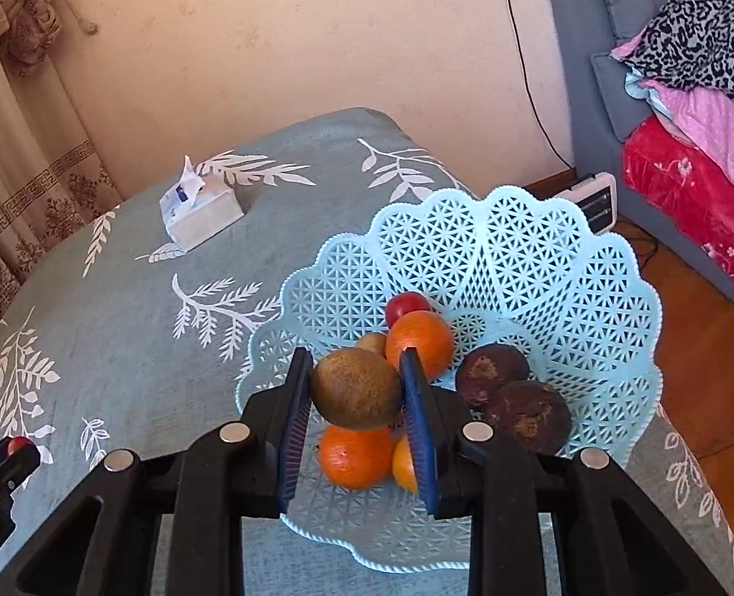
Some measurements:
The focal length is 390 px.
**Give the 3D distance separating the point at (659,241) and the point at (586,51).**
747 mm

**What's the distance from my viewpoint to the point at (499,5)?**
1011 mm

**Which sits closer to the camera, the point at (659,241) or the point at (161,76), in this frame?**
The point at (161,76)

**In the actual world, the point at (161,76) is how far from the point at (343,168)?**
932 mm

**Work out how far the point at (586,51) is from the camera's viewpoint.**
1038 mm

